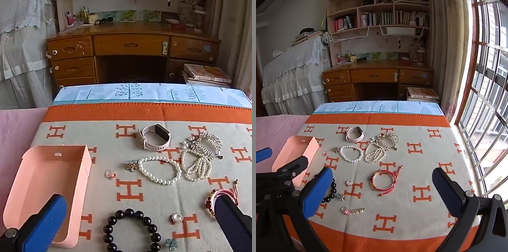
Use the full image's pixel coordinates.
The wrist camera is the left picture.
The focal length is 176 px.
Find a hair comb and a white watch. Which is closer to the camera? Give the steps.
Hair comb: pixel (201, 157), depth ≈ 34.4 cm
White watch: pixel (156, 135), depth ≈ 39.0 cm
Compare the depths: 34.4 < 39.0
Answer: hair comb
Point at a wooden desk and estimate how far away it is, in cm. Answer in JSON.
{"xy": [134, 49], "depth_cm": 101.1}
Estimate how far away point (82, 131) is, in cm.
39.9
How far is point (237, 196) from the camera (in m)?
0.283
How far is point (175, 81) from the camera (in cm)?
115.7
